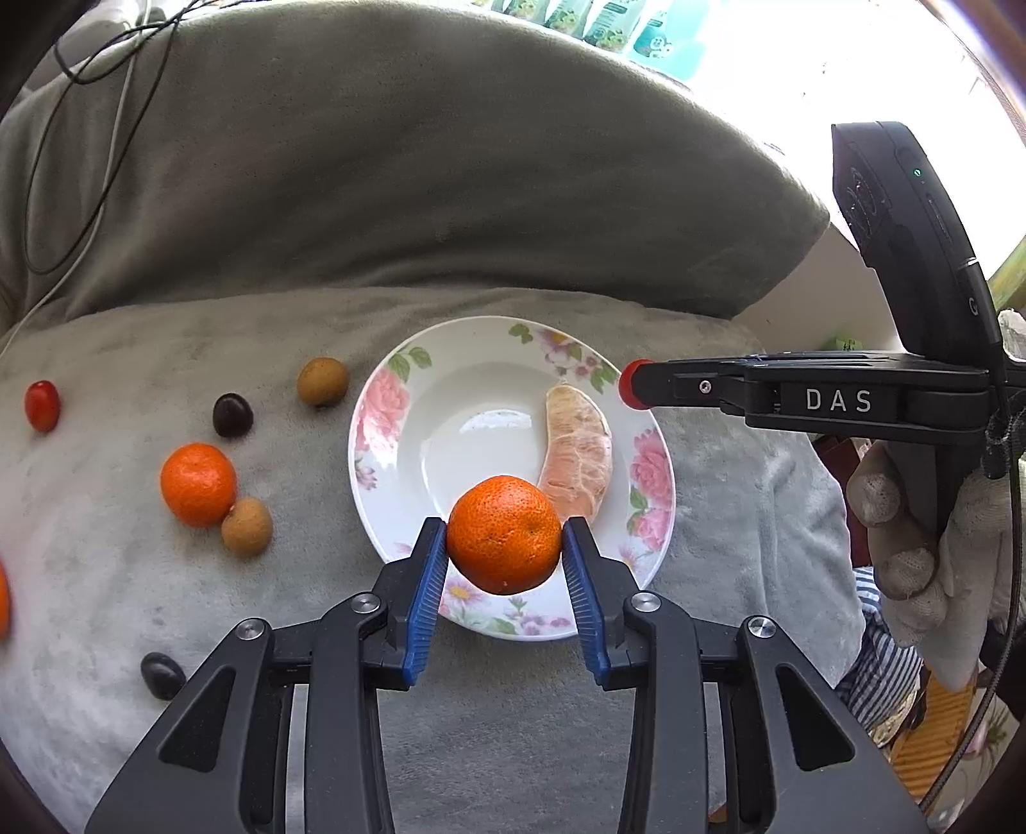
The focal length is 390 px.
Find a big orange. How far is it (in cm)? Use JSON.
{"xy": [504, 539], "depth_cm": 10.3}
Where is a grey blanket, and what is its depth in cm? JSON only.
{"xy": [418, 175], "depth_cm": 21.0}
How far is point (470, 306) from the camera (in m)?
0.267
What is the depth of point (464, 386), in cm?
22.4
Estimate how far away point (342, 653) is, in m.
0.060
